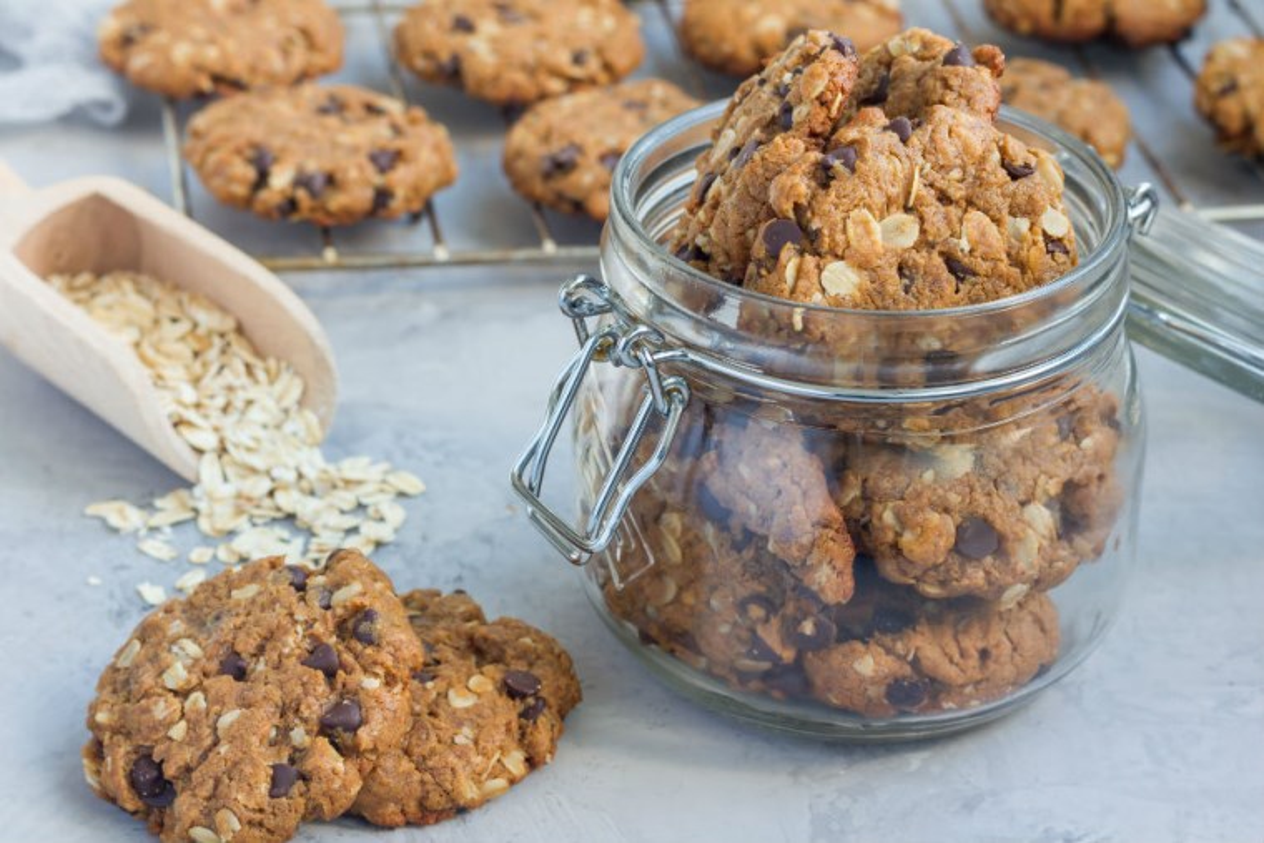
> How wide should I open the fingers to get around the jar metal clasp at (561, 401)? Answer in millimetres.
Something like 25 mm.
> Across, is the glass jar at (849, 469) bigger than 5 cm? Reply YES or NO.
YES
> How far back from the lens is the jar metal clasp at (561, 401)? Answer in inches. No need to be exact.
20 in or so.
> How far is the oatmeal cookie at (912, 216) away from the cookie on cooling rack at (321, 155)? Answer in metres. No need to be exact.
That's roughly 0.25 m.
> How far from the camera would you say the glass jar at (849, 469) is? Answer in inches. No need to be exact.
Looks like 20 in.
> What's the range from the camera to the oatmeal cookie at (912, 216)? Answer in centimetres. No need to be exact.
Approximately 49 cm.
